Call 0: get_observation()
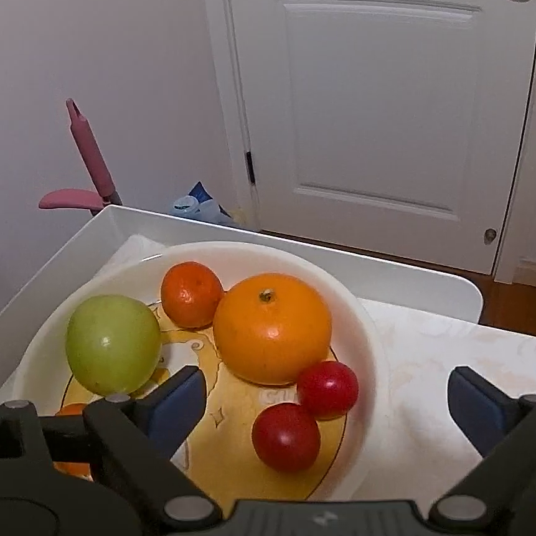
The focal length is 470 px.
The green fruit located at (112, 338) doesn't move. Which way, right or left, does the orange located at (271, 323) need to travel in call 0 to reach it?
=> left
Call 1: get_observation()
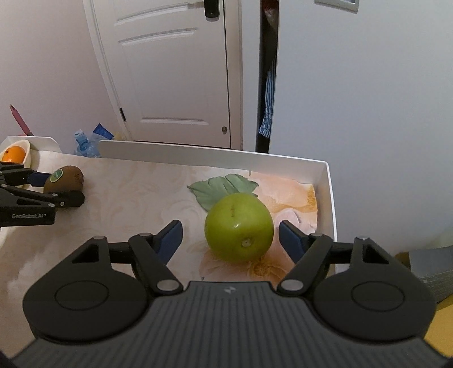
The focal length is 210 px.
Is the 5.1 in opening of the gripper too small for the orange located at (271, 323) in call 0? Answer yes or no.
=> no
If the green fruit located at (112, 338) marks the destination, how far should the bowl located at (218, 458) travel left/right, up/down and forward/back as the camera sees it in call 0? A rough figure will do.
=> 2 in to the left; 2 in up; 0 in back
